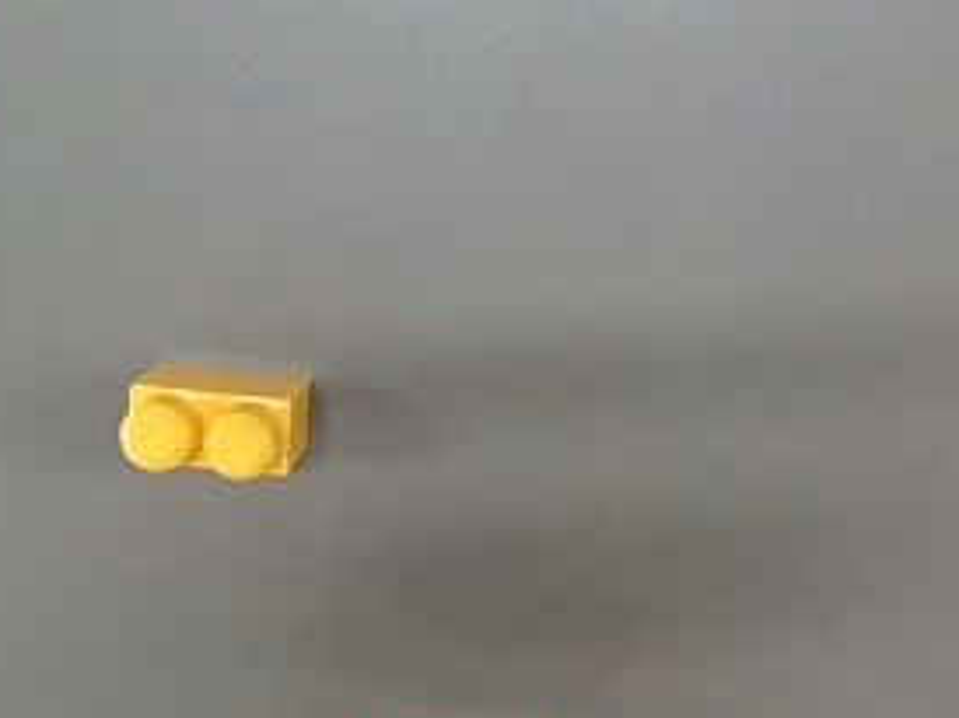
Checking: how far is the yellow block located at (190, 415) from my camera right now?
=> It's roughly 20.4 inches from the lens.
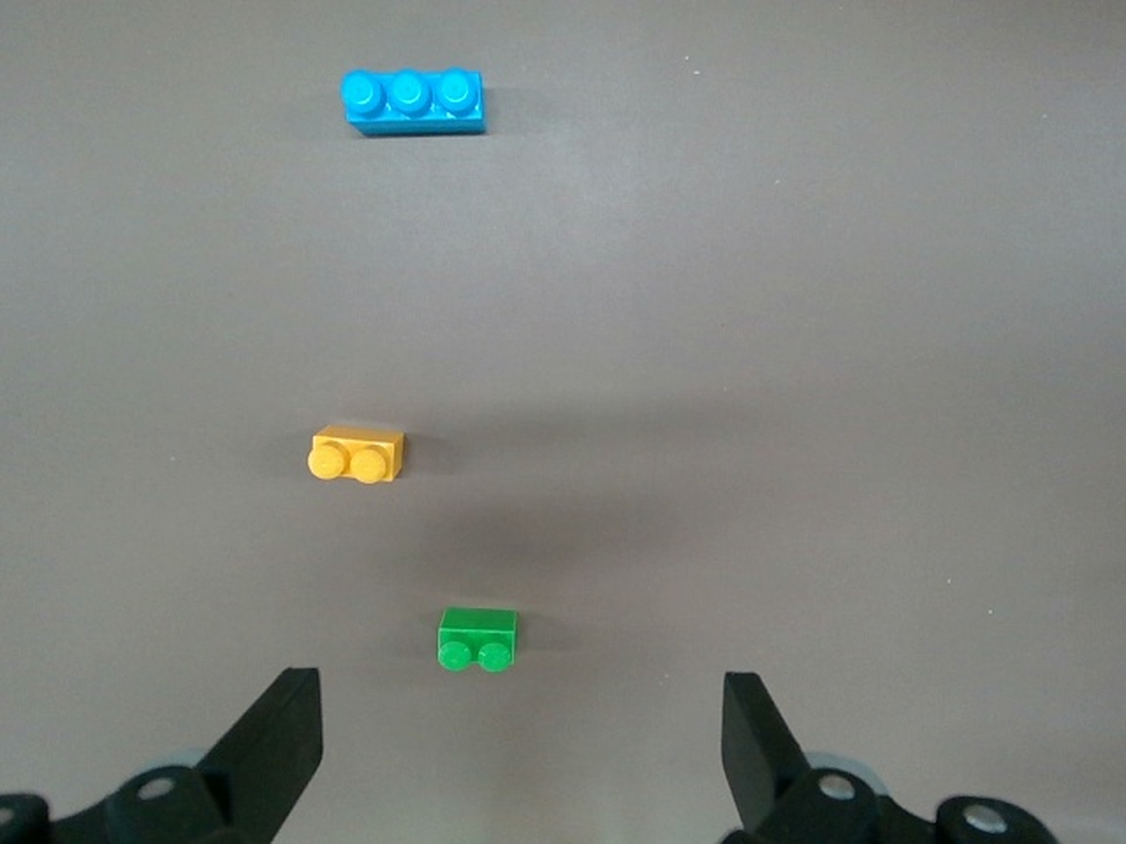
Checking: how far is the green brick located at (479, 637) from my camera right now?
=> It's roughly 22.1 inches from the lens.
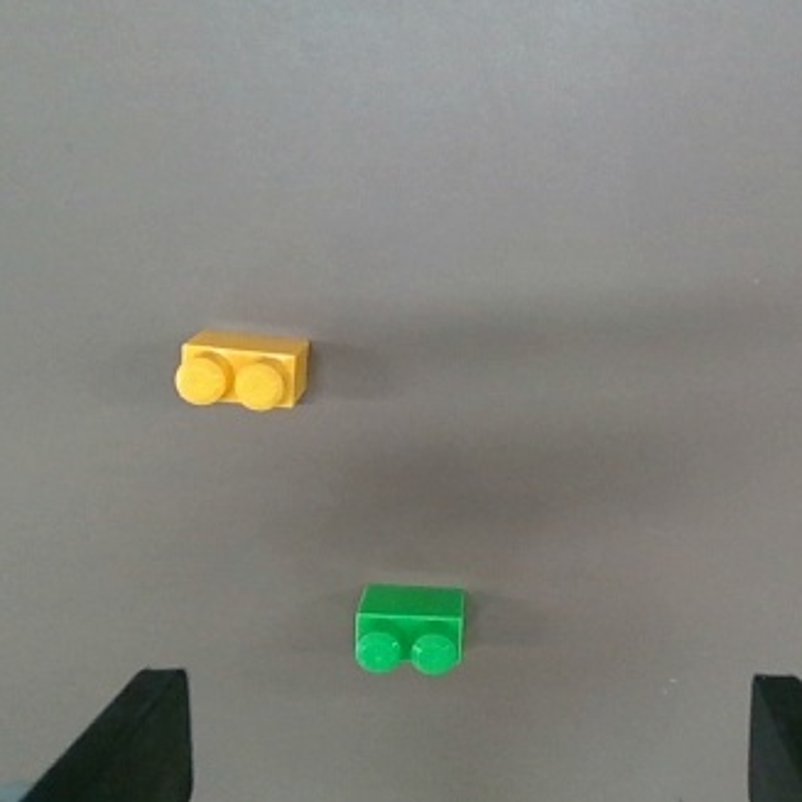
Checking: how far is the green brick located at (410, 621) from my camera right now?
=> It's roughly 22.1 inches from the lens.
